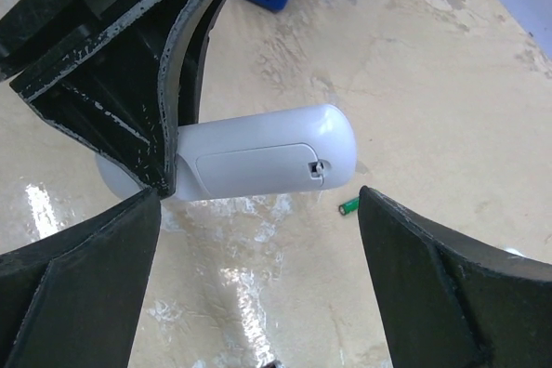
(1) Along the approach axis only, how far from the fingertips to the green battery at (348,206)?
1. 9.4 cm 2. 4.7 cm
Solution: 1
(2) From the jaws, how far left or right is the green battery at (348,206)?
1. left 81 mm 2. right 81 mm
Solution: 2
